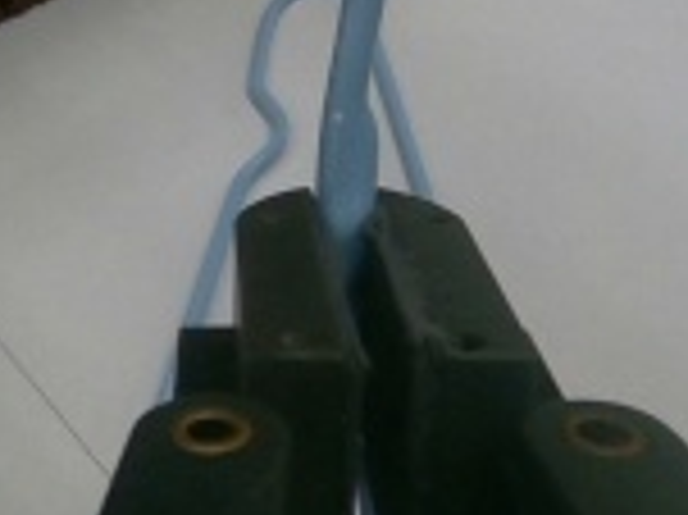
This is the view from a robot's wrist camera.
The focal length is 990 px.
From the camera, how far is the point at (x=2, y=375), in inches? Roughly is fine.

10 inches

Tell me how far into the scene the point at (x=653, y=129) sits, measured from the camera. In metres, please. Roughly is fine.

0.30 metres

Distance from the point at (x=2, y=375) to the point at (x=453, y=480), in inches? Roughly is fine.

7 inches

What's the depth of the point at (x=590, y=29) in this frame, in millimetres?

318 millimetres

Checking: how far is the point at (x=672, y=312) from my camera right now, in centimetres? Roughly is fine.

26 centimetres

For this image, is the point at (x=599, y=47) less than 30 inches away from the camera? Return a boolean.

true

